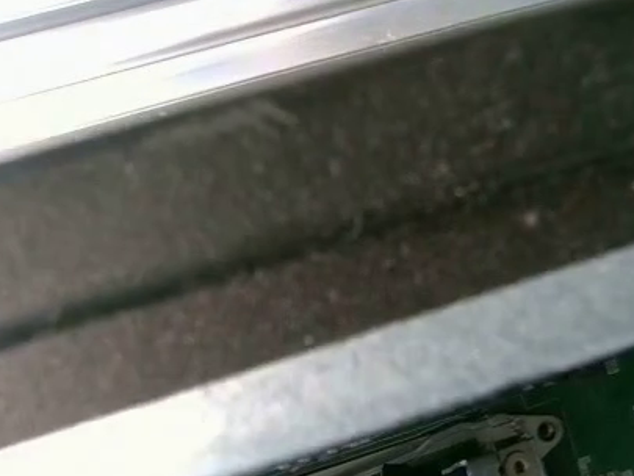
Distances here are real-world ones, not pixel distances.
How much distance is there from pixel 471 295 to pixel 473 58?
0.49 inches

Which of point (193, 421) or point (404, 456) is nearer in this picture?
point (193, 421)

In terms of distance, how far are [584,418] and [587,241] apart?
0.168 meters

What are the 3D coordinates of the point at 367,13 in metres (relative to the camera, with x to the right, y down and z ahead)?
(0.016, -0.072, 0.199)

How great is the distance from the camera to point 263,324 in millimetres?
32

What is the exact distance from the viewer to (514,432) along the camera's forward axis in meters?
0.174

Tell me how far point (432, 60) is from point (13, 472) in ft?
0.097

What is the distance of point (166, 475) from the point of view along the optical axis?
0.032m

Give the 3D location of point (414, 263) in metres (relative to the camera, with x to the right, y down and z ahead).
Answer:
(0.005, 0.001, 0.032)

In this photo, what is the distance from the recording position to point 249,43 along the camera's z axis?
0.653ft

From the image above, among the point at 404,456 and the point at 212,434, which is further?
the point at 404,456

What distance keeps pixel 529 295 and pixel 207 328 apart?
0.055ft

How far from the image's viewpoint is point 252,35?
199mm

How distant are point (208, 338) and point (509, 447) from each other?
0.528 feet

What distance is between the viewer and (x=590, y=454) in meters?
0.176

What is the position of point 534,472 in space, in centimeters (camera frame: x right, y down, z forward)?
(6.2, 6.7, 17.0)

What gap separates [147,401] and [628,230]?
0.027 meters

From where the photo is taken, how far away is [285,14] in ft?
0.653

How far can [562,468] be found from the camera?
6.92 inches

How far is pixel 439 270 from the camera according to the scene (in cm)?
3.2
